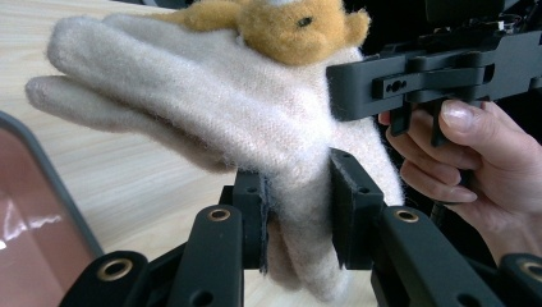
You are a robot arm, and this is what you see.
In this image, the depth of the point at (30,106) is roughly 27 cm.
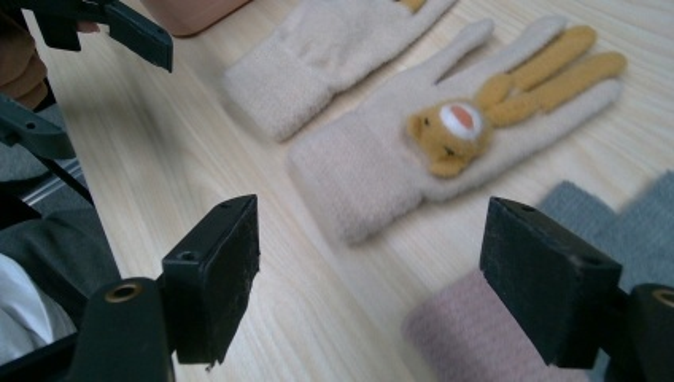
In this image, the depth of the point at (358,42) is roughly 24 cm.
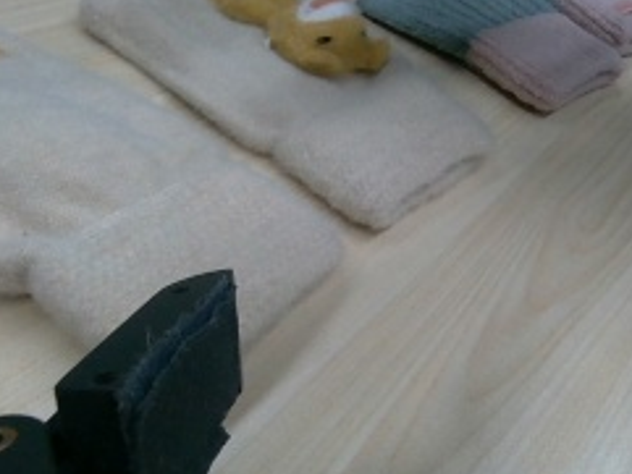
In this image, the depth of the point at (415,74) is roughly 25 cm.
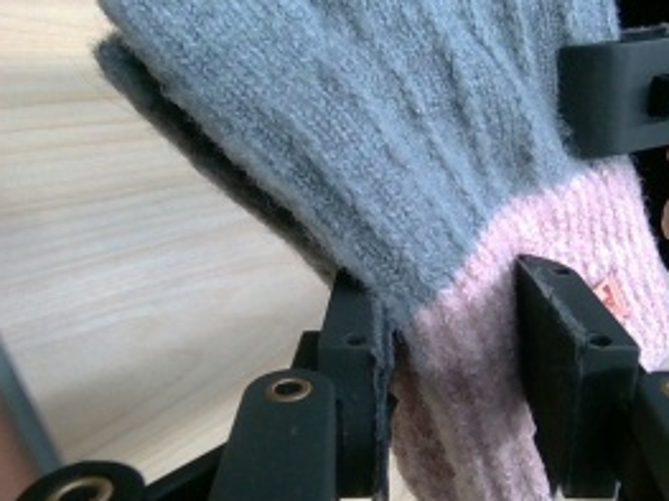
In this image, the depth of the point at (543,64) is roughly 12 cm.
